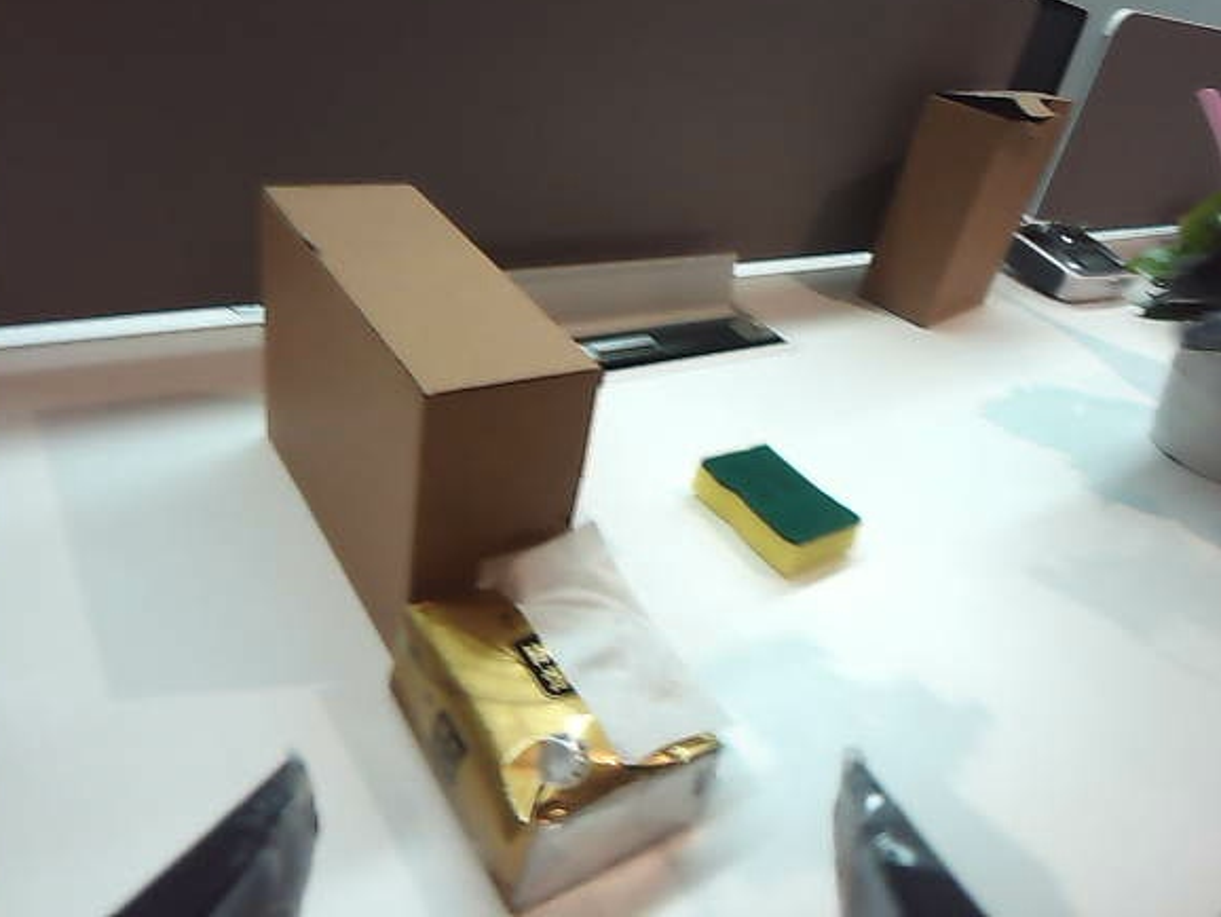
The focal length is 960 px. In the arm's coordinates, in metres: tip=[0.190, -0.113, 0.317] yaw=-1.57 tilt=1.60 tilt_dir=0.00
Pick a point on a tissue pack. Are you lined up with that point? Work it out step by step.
Tissue pack: pixel (543, 749)
Where the gripper would land if lowered vertically: below the picture
Gap right in the picture: about -0.006 m
Gap up in the picture: about 0.225 m
Picture right, in the arm's axes = (cos(yaw), sin(yaw)) = (cos(-1.57), sin(-1.57)) = (0.001, -1.000)
Picture up, in the arm's axes = (-sin(yaw), cos(yaw)) = (1.000, 0.001)
Move = gap right * picture right + gap up * picture up = -0.006 * (0.001, -1.000) + 0.225 * (1.000, 0.001) = (0.225, 0.006) m
New position = tip + move = (0.190, -0.113) + (0.225, 0.006) = (0.415, -0.107) m
Distance to move = sqrt(0.225^2 + 0.006^2) = 0.225 m
Lined up (within 0.02 m)? 0.225 >= 0.02, so no
